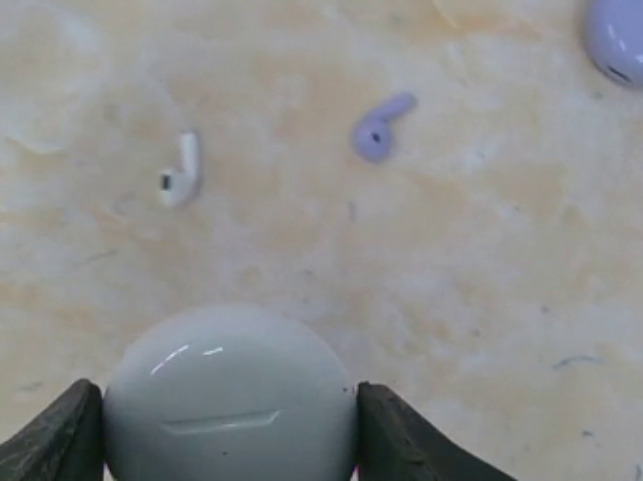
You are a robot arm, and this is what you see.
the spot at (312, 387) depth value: 5.1 inches.
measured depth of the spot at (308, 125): 12.0 inches.
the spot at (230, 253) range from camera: 11.5 inches.
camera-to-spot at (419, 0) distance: 12.5 inches.
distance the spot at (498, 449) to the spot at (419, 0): 7.2 inches.
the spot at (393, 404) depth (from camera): 5.1 inches.
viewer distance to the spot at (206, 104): 11.9 inches.
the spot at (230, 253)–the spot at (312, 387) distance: 6.6 inches.
